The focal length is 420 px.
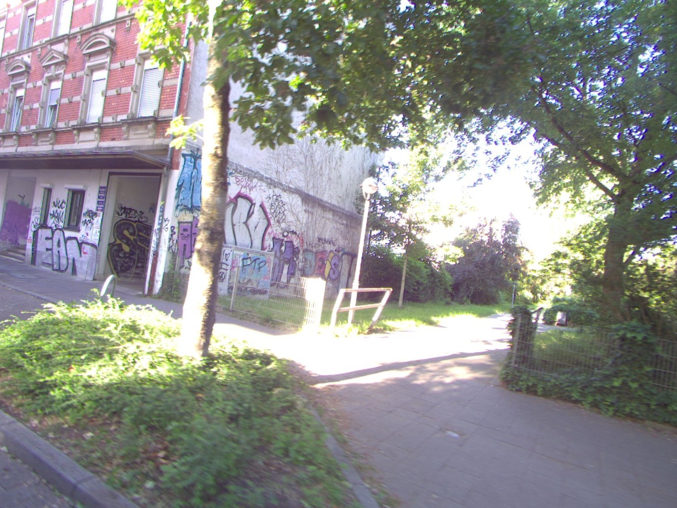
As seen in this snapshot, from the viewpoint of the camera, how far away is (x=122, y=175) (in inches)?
489

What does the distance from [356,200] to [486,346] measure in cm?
962

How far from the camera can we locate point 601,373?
24.0 feet

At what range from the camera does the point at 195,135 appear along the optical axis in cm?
445

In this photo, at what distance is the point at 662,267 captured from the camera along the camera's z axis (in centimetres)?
658

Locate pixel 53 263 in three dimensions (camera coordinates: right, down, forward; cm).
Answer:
(-987, 31, 1409)

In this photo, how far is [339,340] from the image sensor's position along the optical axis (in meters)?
8.77

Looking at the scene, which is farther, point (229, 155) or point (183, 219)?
point (183, 219)

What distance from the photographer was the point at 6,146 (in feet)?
55.0

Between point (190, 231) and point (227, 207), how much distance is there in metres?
7.91

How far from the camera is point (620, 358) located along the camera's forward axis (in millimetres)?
6204

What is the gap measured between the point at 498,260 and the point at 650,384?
2598cm

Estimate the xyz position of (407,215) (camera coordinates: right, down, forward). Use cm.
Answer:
(316, -167, 1931)

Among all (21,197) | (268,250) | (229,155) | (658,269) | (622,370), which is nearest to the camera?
(229,155)

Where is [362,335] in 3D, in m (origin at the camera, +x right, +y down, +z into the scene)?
(0.56, 1.85, 9.83)

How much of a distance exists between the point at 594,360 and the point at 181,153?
10.9 m

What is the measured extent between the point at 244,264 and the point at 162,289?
2656 millimetres

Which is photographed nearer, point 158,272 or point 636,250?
point 636,250

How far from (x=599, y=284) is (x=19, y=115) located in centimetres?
2136

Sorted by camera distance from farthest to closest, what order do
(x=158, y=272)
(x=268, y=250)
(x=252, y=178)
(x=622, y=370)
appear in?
(x=268, y=250)
(x=252, y=178)
(x=158, y=272)
(x=622, y=370)

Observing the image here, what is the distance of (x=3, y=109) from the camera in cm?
1736

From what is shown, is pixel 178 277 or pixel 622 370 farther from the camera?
pixel 178 277

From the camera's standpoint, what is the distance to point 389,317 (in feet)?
44.0
